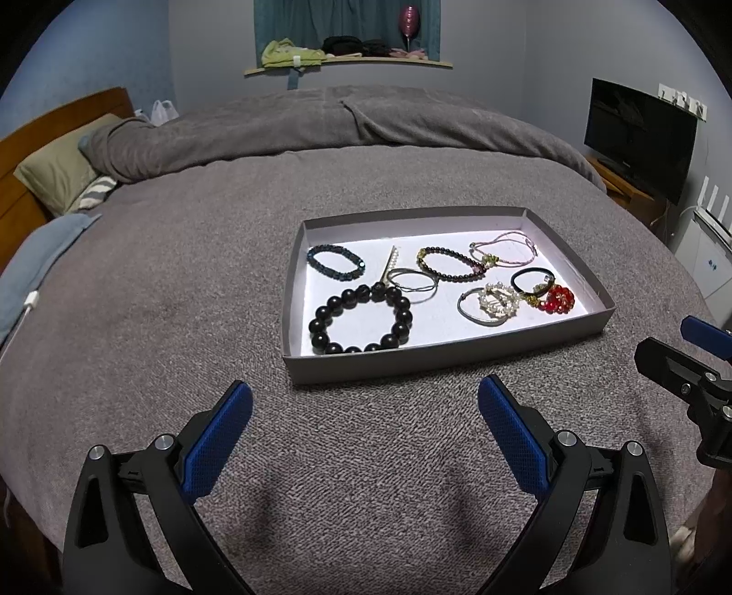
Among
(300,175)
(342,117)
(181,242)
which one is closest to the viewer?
(181,242)

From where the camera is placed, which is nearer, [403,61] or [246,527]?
[246,527]

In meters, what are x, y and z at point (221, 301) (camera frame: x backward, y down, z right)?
(-0.266, 0.000, -0.150)

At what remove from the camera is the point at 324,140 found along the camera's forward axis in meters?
0.658

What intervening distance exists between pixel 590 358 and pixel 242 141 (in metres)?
0.891

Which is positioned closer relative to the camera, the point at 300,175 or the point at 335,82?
the point at 300,175

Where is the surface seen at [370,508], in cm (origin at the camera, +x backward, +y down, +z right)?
(-13.4, 12.2, 0.2)

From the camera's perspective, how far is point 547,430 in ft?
0.224

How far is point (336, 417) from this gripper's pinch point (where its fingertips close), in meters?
0.064

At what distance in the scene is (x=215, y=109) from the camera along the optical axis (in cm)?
94.4

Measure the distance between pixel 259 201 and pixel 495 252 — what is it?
1.249 feet

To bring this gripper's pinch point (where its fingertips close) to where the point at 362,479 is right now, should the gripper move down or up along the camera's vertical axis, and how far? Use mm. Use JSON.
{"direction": "down", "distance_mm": 72}

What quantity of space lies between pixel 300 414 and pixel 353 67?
2360 millimetres

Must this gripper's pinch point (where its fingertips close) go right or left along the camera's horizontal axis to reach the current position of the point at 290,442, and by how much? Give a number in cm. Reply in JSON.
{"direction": "left", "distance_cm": 4.9}

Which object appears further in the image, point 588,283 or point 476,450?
point 588,283

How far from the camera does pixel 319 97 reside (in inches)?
36.55

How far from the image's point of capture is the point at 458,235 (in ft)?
1.073

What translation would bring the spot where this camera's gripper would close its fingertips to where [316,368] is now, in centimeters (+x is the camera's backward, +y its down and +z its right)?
(-4.9, 0.9, -3.2)

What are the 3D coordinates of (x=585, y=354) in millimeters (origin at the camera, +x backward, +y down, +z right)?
(-194, 47, 197)

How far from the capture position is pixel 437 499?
136 mm

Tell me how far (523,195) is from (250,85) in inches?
88.27

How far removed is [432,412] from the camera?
0.173 m

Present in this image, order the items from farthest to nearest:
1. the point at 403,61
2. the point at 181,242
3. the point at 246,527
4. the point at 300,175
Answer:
the point at 403,61
the point at 300,175
the point at 181,242
the point at 246,527

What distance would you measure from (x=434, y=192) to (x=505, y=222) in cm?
14.0

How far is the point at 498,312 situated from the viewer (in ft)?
0.775

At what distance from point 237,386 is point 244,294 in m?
0.193

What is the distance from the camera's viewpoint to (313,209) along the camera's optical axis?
0.399m
